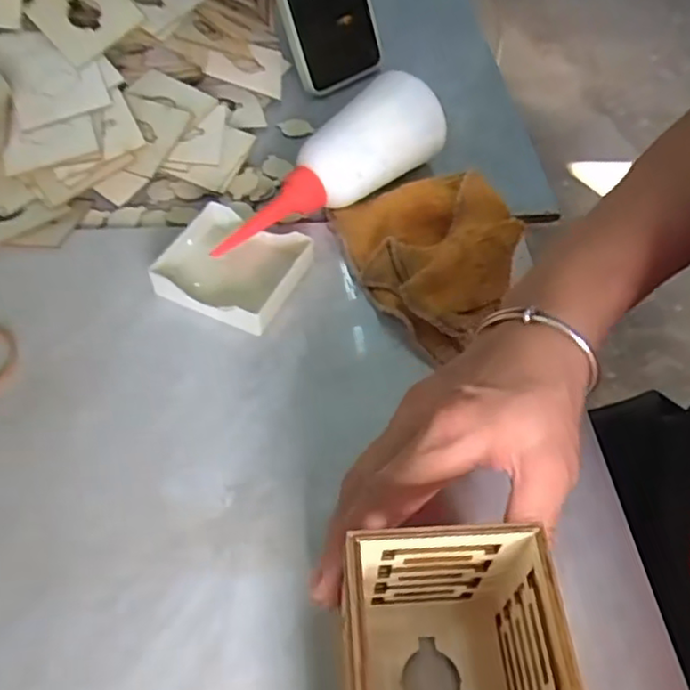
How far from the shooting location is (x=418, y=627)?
27.9cm

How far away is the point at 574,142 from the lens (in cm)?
165.6

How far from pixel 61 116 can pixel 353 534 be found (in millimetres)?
377

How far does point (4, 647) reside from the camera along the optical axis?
0.27 meters

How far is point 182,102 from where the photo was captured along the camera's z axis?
481 mm

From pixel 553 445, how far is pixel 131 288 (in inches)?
10.60

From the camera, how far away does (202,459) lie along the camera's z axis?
1.082 ft

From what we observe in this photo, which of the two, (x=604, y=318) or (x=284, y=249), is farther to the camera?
(x=284, y=249)

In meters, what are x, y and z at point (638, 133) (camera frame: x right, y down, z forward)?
(0.762, -0.548, 1.703)

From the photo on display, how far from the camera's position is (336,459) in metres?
0.33

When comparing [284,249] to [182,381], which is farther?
[284,249]

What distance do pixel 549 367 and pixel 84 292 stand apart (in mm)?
275

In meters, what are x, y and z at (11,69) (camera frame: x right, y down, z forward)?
(-0.235, -0.194, 0.456)

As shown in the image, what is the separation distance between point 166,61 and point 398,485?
41.4 cm

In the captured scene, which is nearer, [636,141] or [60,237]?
[60,237]

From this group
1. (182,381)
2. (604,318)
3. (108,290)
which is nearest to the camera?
(604,318)

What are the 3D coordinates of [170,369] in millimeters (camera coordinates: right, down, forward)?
(-97, 13, 365)

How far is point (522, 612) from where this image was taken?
0.792 feet

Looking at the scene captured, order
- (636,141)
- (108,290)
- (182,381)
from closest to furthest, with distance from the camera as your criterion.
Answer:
(182,381) < (108,290) < (636,141)

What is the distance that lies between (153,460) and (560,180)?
4.858ft

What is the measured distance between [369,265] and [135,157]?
7.16 inches

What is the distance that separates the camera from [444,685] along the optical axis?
268 millimetres

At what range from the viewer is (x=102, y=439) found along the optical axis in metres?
0.34
